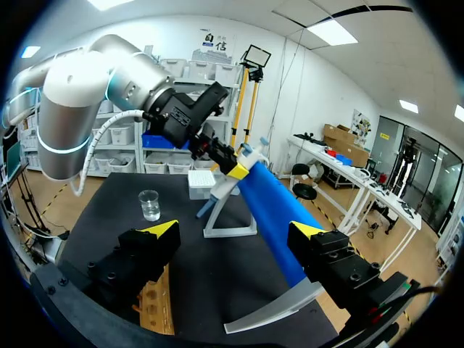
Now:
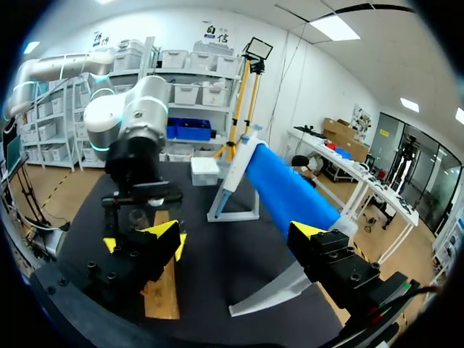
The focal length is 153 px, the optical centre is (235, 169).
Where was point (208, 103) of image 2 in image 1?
hidden
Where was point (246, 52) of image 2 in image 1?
[244, 60]
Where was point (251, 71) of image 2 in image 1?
[250, 79]
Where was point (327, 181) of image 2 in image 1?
[328, 188]
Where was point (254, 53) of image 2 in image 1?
[252, 61]
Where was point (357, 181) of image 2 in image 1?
[358, 187]
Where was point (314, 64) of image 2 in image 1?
[312, 71]
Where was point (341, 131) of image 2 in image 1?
[341, 137]
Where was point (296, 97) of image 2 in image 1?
[296, 104]
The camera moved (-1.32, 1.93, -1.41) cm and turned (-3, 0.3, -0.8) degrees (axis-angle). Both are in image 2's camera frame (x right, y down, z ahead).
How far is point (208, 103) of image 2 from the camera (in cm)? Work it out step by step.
In image 1: hidden, so can't triangulate
Depth ≈ 162.7 cm
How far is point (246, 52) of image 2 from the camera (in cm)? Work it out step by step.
In image 1: (244, 60)
Lens distortion: too large to triangulate
Depth ≈ 126.4 cm
